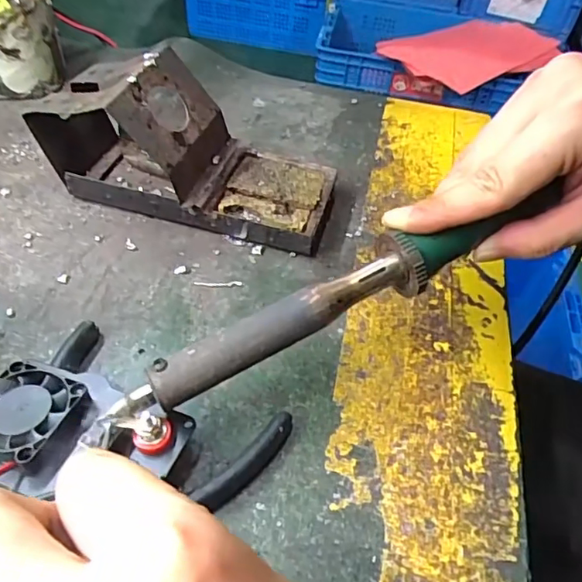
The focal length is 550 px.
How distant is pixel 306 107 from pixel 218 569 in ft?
1.310

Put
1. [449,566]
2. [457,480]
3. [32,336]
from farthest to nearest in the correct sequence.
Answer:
[32,336] → [457,480] → [449,566]

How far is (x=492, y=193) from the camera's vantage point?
233 millimetres

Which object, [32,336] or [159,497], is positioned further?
[32,336]

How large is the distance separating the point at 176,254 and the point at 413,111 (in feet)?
0.838

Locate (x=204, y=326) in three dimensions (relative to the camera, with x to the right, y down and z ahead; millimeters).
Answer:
(-46, 19, 293)

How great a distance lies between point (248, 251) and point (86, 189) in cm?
11.1

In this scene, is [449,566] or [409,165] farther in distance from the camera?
[409,165]

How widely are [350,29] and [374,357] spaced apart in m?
1.661

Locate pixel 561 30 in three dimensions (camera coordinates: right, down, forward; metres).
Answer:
(0.809, -0.779, 1.642)

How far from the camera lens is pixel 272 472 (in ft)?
0.799

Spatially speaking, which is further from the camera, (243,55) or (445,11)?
(243,55)

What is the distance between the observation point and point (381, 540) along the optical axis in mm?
227

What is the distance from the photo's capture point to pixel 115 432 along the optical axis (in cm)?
22.1

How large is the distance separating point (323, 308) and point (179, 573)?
14.1 cm

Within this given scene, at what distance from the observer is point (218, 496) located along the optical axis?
22.5cm

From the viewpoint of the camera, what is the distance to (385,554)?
0.224m

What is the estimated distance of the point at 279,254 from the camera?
33.6 cm

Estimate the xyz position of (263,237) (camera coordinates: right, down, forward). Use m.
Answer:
(-0.017, -0.032, 0.332)

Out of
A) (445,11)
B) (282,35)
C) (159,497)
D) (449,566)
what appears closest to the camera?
(159,497)

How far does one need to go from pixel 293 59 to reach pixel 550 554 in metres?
2.055

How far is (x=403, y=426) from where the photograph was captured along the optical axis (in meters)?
0.264

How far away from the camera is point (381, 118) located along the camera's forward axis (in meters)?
0.455
